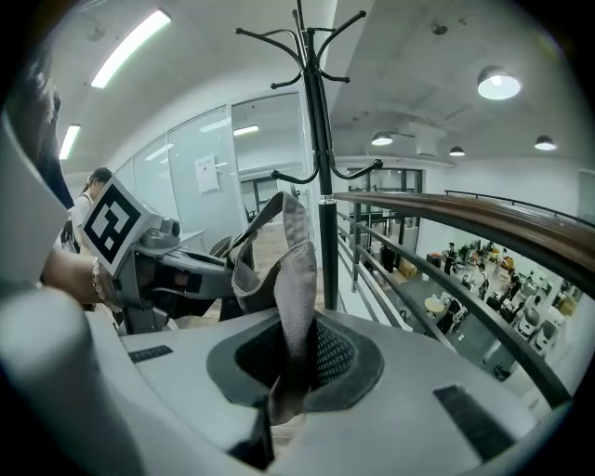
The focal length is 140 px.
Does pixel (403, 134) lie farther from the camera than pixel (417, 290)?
no
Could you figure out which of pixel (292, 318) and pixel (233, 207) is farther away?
pixel (233, 207)
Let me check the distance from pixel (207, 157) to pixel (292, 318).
7.1 feet
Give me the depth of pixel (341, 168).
14.4 feet
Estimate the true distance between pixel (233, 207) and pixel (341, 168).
13.2 feet
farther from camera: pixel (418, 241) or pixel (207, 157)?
pixel (418, 241)
